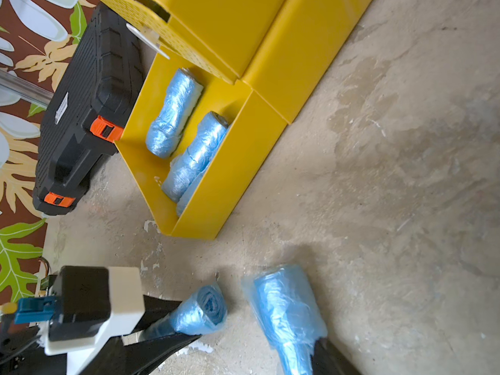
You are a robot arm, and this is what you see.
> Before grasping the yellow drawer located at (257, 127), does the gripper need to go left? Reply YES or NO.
NO.
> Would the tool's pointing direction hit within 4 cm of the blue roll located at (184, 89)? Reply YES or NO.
NO.
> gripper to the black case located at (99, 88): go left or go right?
Left.
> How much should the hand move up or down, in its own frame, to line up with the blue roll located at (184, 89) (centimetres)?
Up 7.1 cm.
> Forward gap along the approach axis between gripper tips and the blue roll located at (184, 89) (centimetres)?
Around 27.3 cm.
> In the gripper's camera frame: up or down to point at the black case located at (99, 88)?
Up.
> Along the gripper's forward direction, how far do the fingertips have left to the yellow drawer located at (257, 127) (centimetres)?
Around 15.2 cm.
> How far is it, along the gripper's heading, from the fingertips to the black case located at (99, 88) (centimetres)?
Around 36.0 cm.
